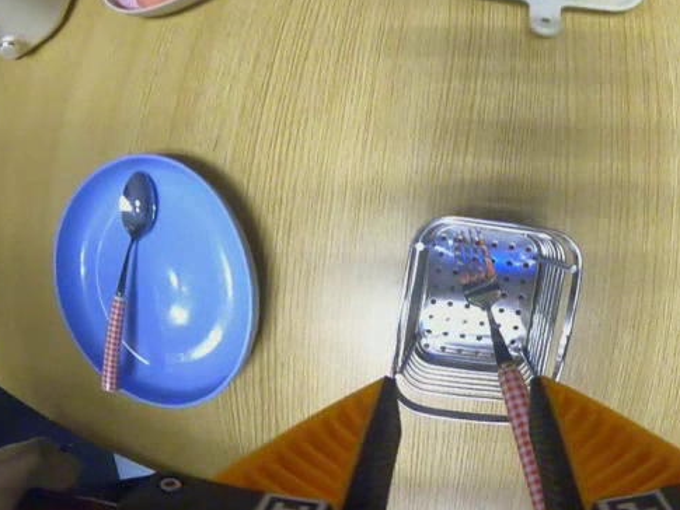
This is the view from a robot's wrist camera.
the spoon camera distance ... 33.0 centimeters
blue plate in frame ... Y
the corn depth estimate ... can't see any corn
